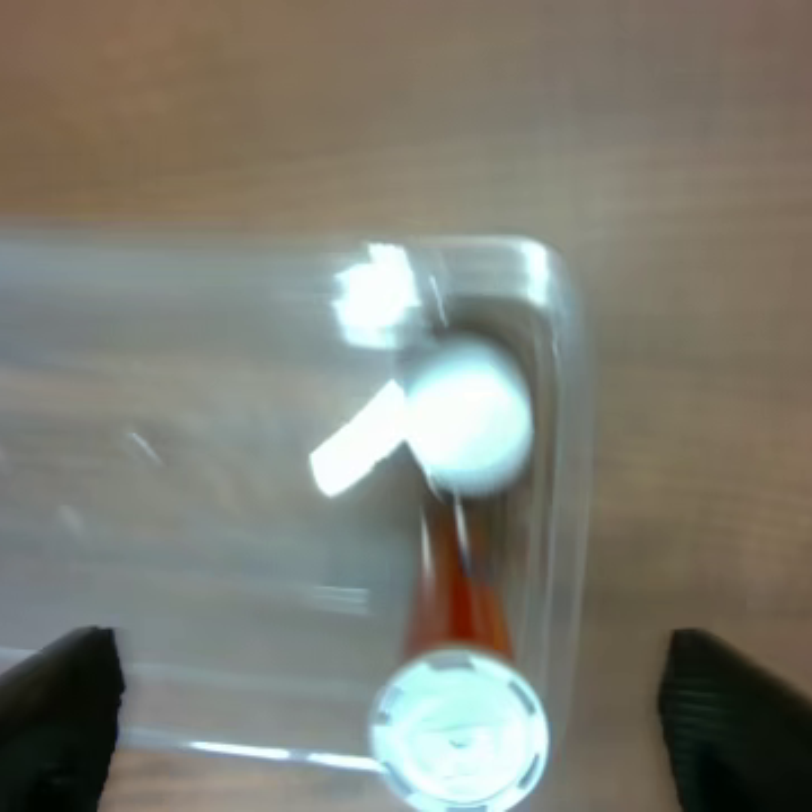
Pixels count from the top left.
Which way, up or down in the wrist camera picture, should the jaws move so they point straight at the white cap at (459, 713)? Move down in the image.
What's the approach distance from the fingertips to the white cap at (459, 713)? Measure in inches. 1.5 inches along the approach axis.
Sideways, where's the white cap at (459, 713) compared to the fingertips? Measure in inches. 0.6 inches right, roughly.
